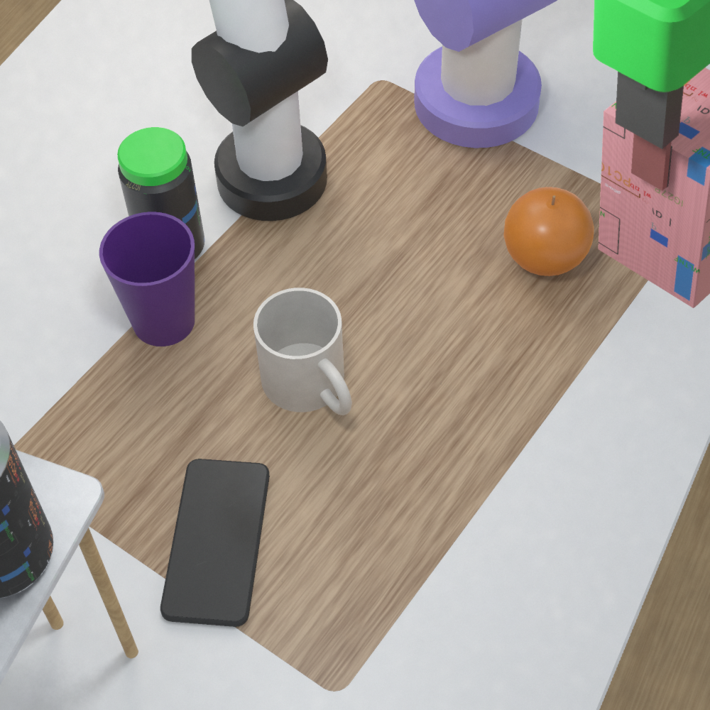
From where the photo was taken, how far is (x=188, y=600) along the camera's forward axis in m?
1.017

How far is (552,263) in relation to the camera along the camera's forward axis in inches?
45.55

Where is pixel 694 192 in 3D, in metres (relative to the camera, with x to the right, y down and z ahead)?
(0.193, -0.093, 0.753)

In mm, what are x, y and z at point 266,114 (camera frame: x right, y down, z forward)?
(-77, -211, 1157)

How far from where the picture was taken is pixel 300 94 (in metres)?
1.340

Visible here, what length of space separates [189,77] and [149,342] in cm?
33.8

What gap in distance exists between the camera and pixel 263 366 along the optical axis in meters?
1.093

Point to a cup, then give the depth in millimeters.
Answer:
(149, 260), 1156 millimeters

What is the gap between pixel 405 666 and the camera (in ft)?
3.256

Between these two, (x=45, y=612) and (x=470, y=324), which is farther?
(x=470, y=324)

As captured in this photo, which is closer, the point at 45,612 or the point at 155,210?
the point at 45,612

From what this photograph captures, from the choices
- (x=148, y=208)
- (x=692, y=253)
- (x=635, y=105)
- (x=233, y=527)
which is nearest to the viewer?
(x=635, y=105)

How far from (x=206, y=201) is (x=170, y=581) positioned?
1.306 ft

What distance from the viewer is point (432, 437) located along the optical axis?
1.106 meters

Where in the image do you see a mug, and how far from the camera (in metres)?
[302, 334], 1.148 metres

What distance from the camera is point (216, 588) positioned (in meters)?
1.022

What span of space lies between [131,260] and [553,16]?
1.809 ft

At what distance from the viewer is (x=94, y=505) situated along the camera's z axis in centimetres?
82.7

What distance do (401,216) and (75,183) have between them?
31.8 centimetres
